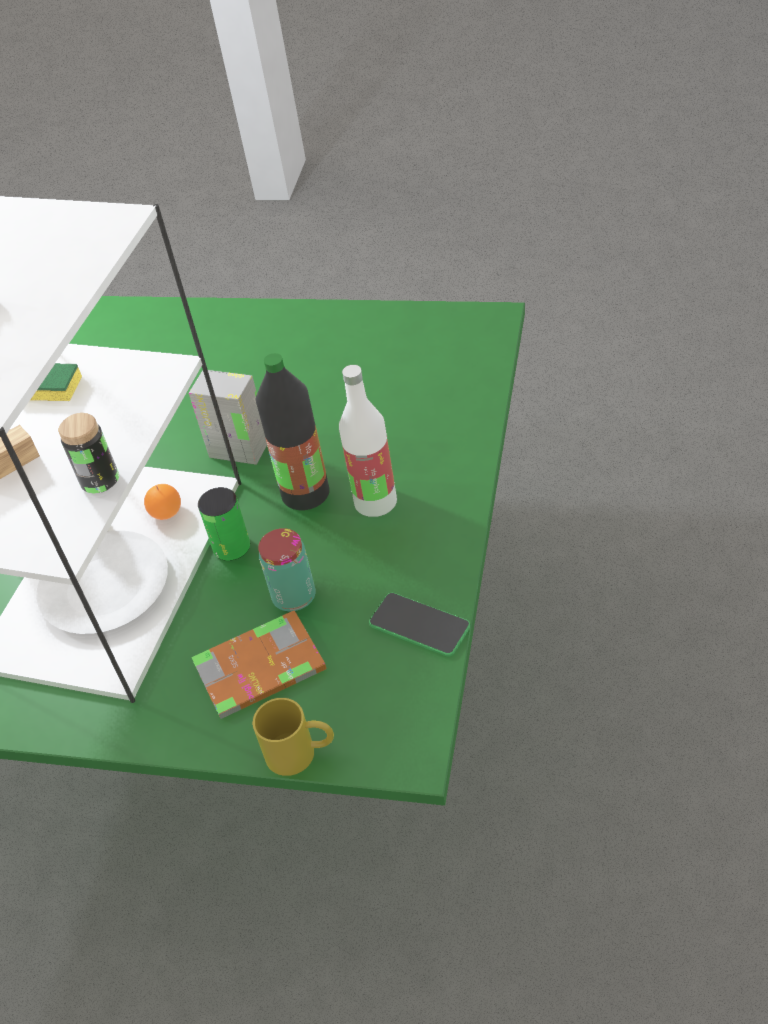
i need the depth for the box at (x=233, y=415)
(A) 2.1 feet
(B) 3.1 feet
(C) 4.7 feet
(D) 6.9 feet
Answer: D
Estimate how far from the lens the surface at (x=443, y=624) is.
(A) 9.6 feet
(B) 14.7 feet
(C) 6.2 feet
(D) 22.8 feet
Answer: C
What's the camera's distance to the jar at (x=286, y=569)?
(A) 6.1 feet
(B) 3.9 feet
Answer: A
The surface at (x=334, y=741) is how far from the jar at (x=286, y=569)?
(A) 0.9 feet
(B) 0.6 feet
Answer: A
Between the surface at (x=18, y=836) and the surface at (x=238, y=412), which is at greater depth?
(A) the surface at (x=238, y=412)
(B) the surface at (x=18, y=836)
Answer: B
How far is the phone at (x=420, y=624) from me, looking through this camera?
(A) 10.1 feet
(B) 6.2 feet
Answer: B
The box at (x=233, y=415) from the can at (x=224, y=523), distance?
(A) 1.7 feet
(B) 0.8 feet
(C) 3.5 feet
(D) 7.5 feet
Answer: B
How long would a straight line from the surface at (x=443, y=624) to the surface at (x=238, y=412) be?
(A) 1.8 feet
(B) 3.0 feet
(C) 1.1 feet
(D) 0.6 feet
Answer: A
